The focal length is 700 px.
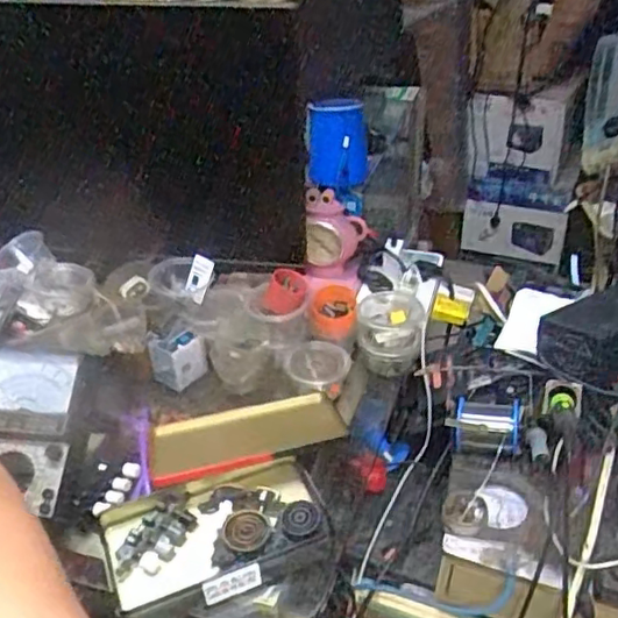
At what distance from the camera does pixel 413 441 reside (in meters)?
0.897

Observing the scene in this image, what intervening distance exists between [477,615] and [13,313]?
0.662 m

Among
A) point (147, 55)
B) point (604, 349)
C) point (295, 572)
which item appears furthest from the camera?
point (147, 55)

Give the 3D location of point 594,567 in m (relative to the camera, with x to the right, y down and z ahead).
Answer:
(0.266, 0.241, 0.644)

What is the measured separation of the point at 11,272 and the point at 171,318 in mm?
219

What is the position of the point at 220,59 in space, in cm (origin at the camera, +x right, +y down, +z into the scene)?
(-10.3, -28.9, 82.3)

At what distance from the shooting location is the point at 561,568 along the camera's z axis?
0.678 m

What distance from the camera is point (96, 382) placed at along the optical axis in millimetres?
843

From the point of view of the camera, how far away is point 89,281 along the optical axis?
2.973 ft

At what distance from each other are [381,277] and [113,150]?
0.411 m

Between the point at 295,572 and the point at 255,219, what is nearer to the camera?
the point at 295,572

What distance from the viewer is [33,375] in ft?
2.342

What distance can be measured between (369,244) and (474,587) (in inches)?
19.04

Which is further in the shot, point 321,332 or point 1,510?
point 321,332

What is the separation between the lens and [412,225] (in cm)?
288.0

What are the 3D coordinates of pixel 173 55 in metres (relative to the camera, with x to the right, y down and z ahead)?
(-0.161, -0.302, 0.844)

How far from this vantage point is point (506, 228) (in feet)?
8.643

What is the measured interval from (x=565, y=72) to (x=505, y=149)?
44.4 centimetres

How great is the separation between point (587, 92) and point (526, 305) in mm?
1562

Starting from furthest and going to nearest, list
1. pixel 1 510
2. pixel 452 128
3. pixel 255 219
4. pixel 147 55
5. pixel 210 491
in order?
pixel 452 128 → pixel 255 219 → pixel 147 55 → pixel 210 491 → pixel 1 510

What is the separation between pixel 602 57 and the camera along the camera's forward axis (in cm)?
193.4

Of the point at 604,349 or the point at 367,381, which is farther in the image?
the point at 367,381

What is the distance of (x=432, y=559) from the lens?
2.682ft
